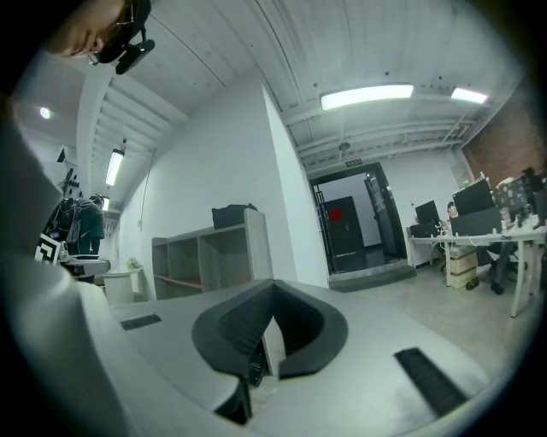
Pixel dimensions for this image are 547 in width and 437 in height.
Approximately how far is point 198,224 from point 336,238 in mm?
4038

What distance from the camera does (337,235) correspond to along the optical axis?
383.0 cm

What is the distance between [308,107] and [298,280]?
1.924m

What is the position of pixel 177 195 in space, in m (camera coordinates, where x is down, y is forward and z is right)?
(-0.155, 0.884, -0.776)

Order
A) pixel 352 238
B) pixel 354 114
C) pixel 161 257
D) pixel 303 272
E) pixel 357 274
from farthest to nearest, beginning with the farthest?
pixel 352 238, pixel 357 274, pixel 354 114, pixel 161 257, pixel 303 272

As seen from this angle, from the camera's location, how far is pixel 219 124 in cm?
82.5

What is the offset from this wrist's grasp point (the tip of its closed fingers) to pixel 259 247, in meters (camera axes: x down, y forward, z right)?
(0.061, 0.328, -0.043)

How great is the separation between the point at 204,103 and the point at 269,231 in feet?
5.534

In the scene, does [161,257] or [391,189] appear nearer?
[161,257]

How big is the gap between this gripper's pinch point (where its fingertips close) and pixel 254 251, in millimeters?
305

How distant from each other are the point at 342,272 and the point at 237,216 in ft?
9.857

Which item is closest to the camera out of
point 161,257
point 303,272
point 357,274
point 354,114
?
point 303,272

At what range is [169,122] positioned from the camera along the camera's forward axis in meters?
1.273

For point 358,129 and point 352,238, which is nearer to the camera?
point 358,129

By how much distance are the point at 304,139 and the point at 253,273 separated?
2.395 m

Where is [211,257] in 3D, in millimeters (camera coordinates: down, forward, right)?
(194, 526, -279)

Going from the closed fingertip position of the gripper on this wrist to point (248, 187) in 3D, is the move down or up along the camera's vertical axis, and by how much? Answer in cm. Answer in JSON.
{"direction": "up", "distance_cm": 18.1}

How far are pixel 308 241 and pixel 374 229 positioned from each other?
3591mm

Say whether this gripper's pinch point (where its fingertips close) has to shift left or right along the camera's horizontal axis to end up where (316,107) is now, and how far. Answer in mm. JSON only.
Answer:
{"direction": "right", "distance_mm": 560}

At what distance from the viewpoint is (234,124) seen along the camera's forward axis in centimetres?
74.2

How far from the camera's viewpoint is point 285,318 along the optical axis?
84 mm

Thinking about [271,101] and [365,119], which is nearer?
[271,101]

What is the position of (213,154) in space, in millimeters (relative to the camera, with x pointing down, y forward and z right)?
(-403, 765, -405)

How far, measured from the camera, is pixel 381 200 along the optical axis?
2672 mm

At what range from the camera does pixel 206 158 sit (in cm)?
79.0

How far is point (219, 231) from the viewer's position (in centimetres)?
45.4

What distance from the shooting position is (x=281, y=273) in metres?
0.462
